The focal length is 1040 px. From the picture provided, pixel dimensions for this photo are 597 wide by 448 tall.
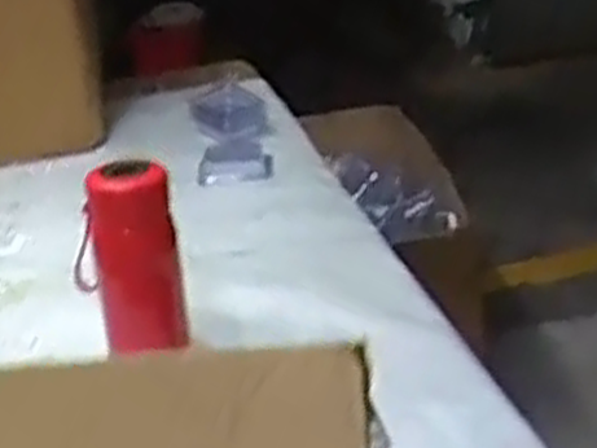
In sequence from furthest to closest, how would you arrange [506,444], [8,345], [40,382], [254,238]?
[254,238], [8,345], [506,444], [40,382]

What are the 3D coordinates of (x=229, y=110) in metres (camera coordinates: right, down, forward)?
(-0.096, -0.158, 1.451)

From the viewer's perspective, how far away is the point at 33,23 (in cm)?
129.2

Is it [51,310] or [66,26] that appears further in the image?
[66,26]

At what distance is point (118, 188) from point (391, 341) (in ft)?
0.85

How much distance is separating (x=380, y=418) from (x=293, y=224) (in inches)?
14.51

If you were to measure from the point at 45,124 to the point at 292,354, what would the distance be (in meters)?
1.07

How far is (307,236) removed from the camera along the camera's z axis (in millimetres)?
1069

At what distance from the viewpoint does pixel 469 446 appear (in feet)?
2.44

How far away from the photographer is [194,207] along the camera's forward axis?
128.9 cm

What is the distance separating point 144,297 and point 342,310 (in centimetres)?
19.5

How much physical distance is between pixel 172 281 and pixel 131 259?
0.131 feet

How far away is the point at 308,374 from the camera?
0.38 m

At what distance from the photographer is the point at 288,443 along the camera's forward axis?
38.3 centimetres

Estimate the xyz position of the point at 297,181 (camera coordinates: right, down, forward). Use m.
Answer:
(-0.002, -0.050, 1.249)

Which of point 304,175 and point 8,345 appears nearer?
point 8,345

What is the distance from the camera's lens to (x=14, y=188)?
1.26m

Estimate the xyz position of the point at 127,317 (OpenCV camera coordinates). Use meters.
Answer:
(-0.146, 0.080, 0.874)

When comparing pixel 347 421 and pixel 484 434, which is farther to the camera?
pixel 484 434

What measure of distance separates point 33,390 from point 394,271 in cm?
64.1

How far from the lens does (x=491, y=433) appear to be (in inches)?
29.31

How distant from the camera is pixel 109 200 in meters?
0.83

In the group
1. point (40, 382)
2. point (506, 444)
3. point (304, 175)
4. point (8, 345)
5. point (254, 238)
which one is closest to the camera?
point (40, 382)
